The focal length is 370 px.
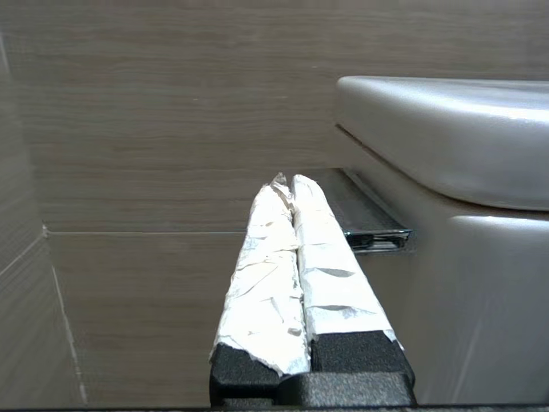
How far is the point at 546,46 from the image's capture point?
1.168 ft

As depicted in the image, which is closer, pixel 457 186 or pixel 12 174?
pixel 457 186

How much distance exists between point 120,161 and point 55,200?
0.082m

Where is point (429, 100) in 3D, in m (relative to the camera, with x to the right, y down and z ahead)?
(0.056, -0.038, 0.140)

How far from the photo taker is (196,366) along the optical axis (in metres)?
0.468

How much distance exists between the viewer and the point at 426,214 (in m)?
0.138

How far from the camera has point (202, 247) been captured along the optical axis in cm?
40.6

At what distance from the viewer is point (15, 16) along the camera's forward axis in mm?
303

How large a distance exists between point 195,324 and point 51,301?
16.4 cm

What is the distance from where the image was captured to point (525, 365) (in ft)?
0.435

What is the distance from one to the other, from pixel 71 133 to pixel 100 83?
0.188ft

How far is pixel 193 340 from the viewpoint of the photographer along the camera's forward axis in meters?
0.452

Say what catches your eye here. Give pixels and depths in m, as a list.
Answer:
- tank [515, 298]: 0.125 m

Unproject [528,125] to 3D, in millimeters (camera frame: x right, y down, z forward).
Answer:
(76, -24, 115)

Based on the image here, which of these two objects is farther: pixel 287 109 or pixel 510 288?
pixel 287 109

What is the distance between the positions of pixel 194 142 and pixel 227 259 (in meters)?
0.136

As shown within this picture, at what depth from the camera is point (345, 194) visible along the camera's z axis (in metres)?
0.175

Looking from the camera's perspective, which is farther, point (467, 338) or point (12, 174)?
point (12, 174)
